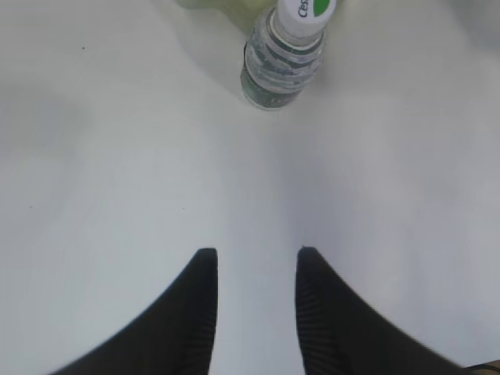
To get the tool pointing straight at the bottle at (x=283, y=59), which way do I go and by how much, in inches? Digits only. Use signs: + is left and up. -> (-0.7, 2.2)
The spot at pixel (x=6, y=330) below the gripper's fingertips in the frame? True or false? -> true
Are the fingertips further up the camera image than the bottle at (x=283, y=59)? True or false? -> false
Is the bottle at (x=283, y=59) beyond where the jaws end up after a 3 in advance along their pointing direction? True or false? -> true
